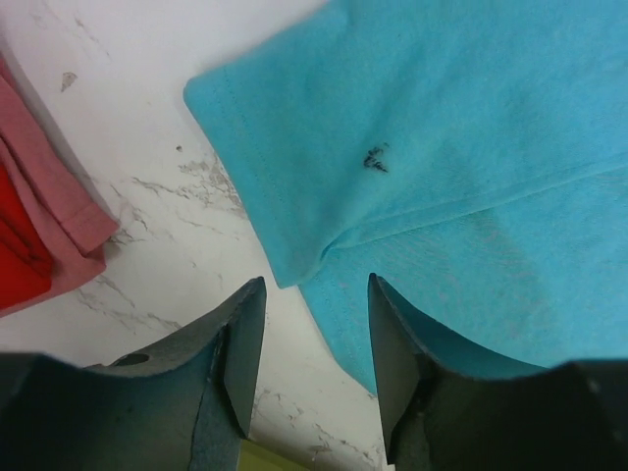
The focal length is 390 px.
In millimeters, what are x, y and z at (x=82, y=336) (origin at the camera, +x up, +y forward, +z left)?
(-63, 244, 152)

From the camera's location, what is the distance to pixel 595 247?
16.6 centimetres

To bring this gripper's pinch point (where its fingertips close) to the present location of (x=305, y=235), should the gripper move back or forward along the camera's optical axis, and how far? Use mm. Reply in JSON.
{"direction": "forward", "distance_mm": 36}

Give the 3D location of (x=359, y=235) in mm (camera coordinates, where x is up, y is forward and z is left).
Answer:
(1, 183, -19)

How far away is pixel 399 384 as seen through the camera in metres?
0.09

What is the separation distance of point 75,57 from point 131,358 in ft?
0.56

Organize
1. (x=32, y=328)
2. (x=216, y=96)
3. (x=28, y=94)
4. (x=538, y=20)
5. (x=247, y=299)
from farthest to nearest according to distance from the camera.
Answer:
(x=32, y=328) → (x=28, y=94) → (x=216, y=96) → (x=538, y=20) → (x=247, y=299)

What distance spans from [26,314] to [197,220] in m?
0.15

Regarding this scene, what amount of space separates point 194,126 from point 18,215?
9.1 cm

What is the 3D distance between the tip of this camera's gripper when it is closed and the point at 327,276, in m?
0.05

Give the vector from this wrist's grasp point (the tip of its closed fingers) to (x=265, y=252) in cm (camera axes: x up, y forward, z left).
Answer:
(1.1, 4.4, 2.6)

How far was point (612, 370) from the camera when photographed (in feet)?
0.11

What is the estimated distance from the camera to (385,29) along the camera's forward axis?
0.15 m

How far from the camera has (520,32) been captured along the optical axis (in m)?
0.14

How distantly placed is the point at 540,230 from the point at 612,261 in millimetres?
35

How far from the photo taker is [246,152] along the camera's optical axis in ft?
0.57

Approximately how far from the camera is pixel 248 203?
18.5cm

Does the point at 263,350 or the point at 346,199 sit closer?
the point at 346,199

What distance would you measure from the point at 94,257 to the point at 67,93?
82mm

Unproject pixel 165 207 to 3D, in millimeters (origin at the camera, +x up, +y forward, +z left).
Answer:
(15, 199, 80)

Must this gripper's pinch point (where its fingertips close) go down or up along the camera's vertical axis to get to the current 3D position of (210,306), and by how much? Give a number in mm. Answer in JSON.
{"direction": "down", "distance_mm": 21}

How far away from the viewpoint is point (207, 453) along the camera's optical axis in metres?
0.07

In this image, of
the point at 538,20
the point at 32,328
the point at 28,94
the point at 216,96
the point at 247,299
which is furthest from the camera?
the point at 32,328

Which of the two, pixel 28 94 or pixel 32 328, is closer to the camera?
pixel 28 94

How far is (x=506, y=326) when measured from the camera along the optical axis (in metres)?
0.19

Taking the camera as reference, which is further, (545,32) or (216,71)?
(216,71)

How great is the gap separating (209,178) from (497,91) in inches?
5.21
